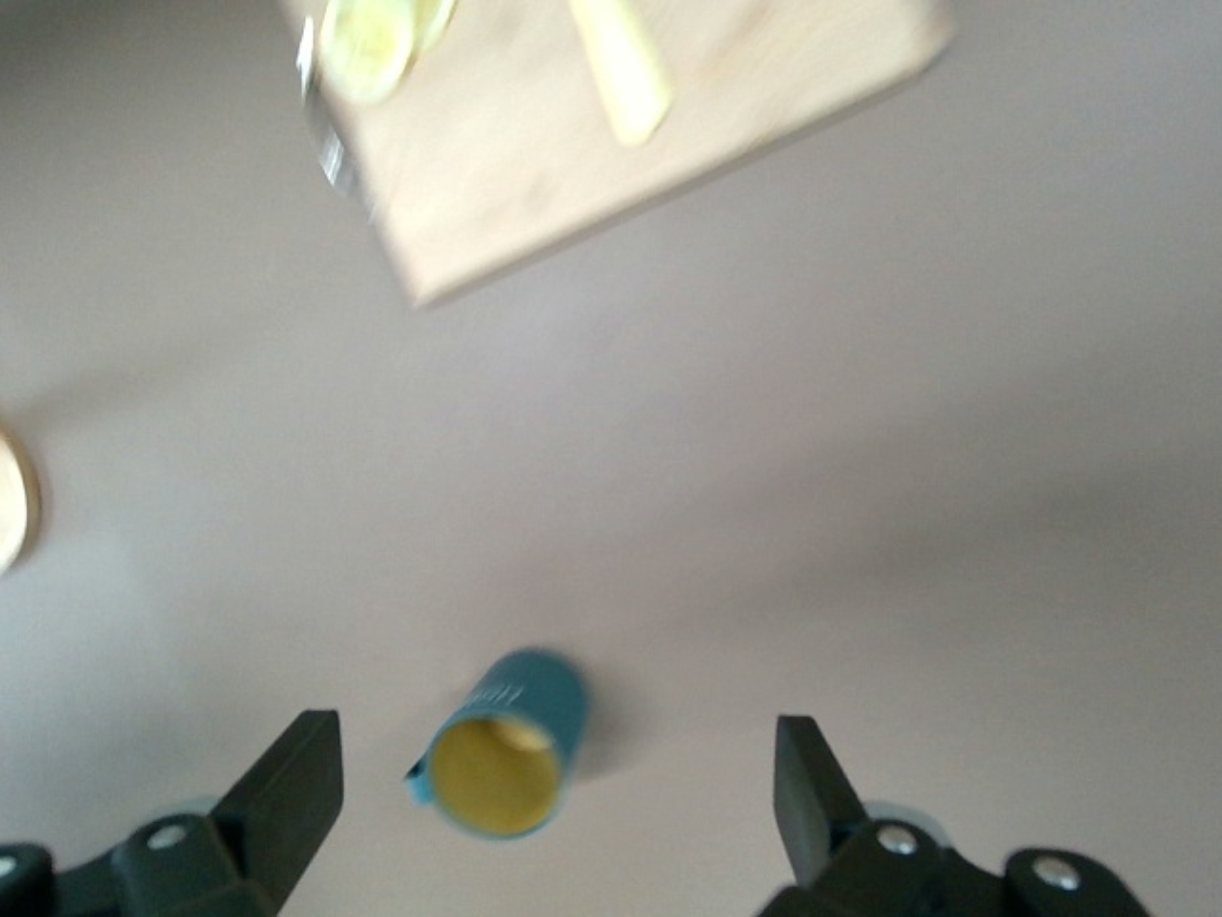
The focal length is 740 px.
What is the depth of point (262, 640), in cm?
53.6
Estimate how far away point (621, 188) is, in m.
0.440
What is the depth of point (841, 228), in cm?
43.4
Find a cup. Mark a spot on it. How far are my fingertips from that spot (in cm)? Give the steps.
Where the fingertips would meet: at (567, 730), depth ~ 16.4 cm
Cup: at (493, 768), depth ~ 46.0 cm
Forward = object depth - fingertip depth = 46.0 - 16.4 = 29.6 cm
Right of the fingertips ~ -6.5 cm
Down from the fingertips ~ 13.2 cm
Straight-line distance = sqrt(forward**2 + right**2 + down**2) = sqrt(29.6**2 + (-6.5)**2 + 13.2**2) = 33.1 cm
